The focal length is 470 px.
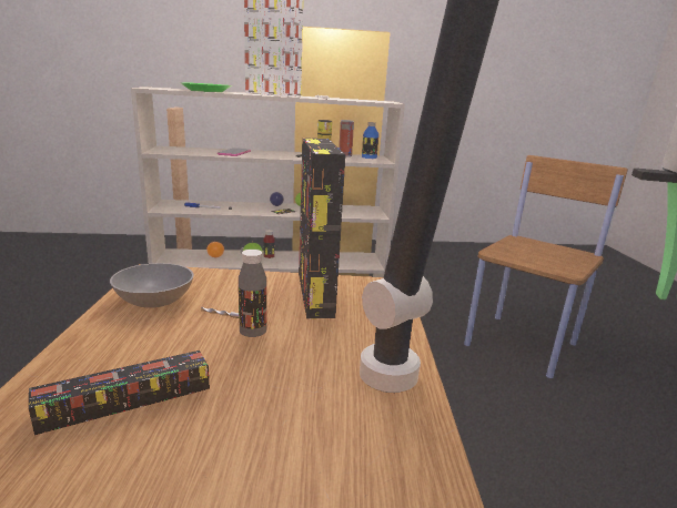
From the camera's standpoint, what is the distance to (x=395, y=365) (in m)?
0.64

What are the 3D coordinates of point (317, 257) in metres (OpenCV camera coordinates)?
(-0.034, 0.007, 0.789)

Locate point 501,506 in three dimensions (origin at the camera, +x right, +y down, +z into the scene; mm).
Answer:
(473, 734, 1338)

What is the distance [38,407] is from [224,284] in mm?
454

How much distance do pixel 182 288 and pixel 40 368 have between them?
9.61 inches

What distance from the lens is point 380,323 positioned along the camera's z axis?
611mm

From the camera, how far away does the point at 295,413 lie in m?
0.58

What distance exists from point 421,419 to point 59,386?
1.428 feet

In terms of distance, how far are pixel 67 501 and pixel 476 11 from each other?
1.992 ft

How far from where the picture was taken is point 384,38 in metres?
2.34

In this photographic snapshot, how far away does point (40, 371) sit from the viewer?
638mm

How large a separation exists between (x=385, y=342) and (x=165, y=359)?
11.40 inches

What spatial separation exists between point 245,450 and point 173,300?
0.38 meters

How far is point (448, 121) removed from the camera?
1.648 ft

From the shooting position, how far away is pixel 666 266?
367 millimetres

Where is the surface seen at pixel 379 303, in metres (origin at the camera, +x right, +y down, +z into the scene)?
(0.053, 0.064, 0.607)

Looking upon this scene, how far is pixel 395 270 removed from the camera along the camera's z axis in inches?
23.15

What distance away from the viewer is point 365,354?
658 mm
